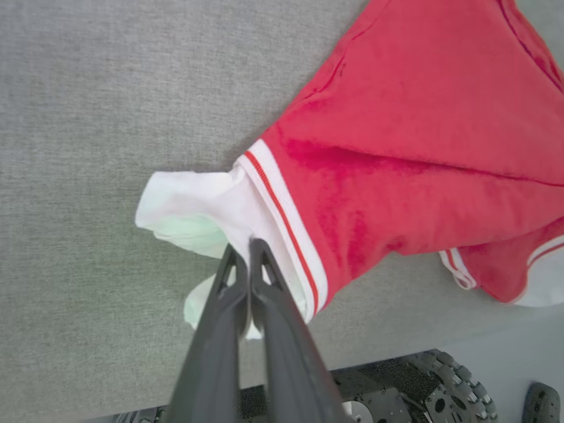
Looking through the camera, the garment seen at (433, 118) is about 0.192 metres away.
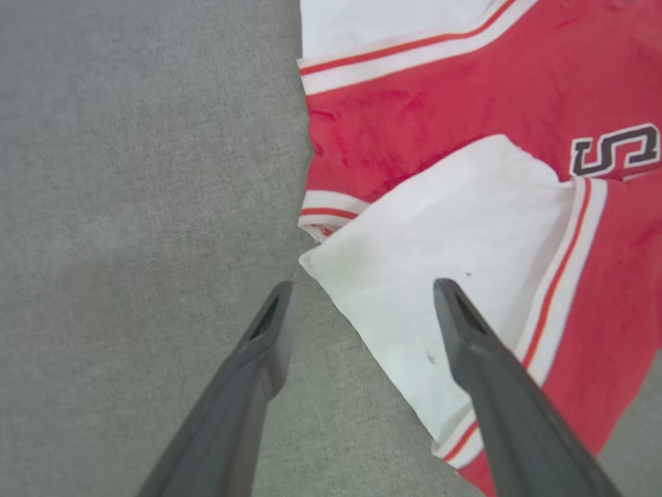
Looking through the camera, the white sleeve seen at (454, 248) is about 0.168 metres away.
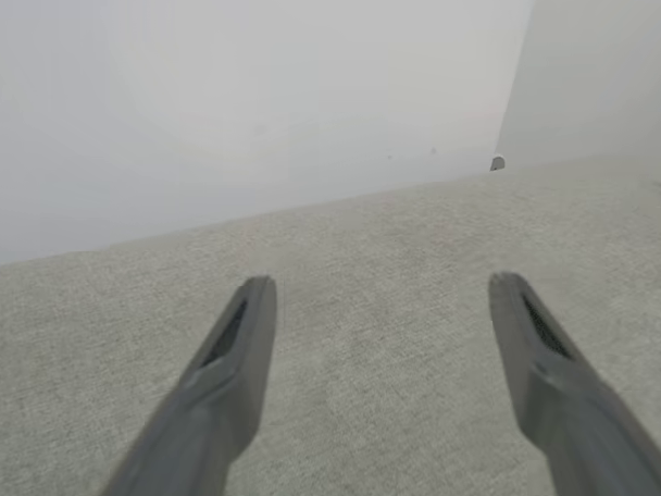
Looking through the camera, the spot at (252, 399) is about 0.085 metres away.
